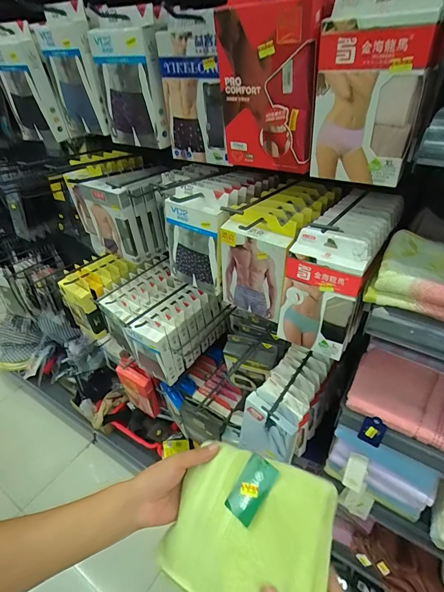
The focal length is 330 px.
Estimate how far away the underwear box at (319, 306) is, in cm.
52.8
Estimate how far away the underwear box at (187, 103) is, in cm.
55.0
